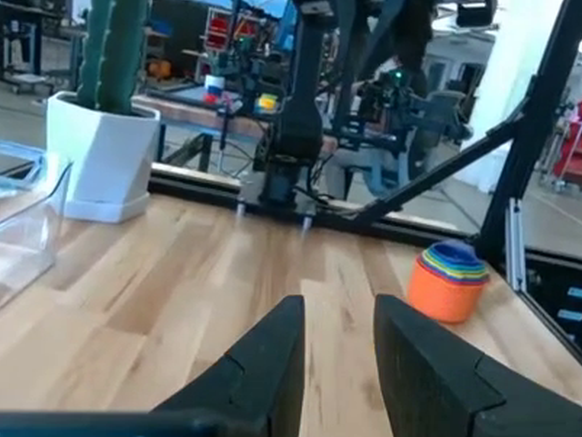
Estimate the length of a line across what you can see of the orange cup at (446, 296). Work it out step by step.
Physical span ≈ 7.8 cm
Edge pixels: (409, 283), (475, 306)
Span in the image = sqrt((475 - 409)^2 + (306 - 283)^2) = 70 px
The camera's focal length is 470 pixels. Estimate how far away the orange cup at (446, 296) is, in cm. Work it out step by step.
Depth = focal length * physical span / span in the image = 470 * 7.8 / 70 = 52.4 cm
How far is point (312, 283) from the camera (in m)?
0.570
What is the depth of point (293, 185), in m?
0.756
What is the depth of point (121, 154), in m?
0.580
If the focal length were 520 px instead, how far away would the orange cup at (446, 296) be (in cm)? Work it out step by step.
Depth = focal length * physical span / span in the image = 520 * 7.8 / 70 = 57.9 cm
